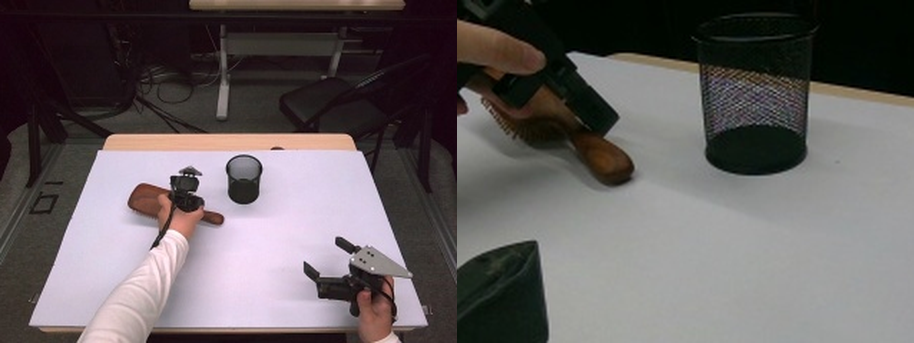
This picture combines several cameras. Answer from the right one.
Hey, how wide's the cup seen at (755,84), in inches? ~3.0 inches.
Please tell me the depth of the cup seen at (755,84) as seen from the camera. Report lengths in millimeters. ~295 millimeters.
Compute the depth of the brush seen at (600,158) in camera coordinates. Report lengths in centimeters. ~33.3 centimeters.
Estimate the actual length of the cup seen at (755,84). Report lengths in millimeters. ~125 millimeters.
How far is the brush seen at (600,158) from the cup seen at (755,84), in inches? ~5.0 inches.
